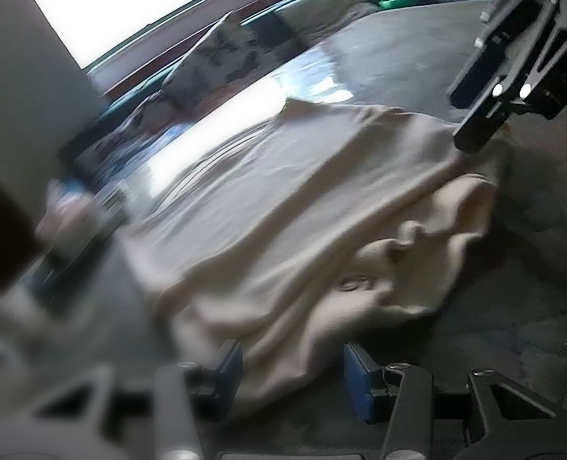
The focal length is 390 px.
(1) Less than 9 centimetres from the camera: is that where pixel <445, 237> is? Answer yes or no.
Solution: no
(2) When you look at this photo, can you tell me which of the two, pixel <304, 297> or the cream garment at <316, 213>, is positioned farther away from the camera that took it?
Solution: cream garment at <316, 213>
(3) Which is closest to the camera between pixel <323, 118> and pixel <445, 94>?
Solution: pixel <445, 94>
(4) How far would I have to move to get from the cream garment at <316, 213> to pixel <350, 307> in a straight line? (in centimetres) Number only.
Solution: 10.4
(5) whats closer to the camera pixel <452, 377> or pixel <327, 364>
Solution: pixel <452, 377>
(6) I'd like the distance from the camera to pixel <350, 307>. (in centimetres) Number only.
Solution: 17.5
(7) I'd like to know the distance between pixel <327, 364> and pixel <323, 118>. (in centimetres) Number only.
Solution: 31.2
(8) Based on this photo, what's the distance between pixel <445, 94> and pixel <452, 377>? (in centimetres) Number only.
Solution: 29.3
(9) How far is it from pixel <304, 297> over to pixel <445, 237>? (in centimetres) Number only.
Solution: 8.3
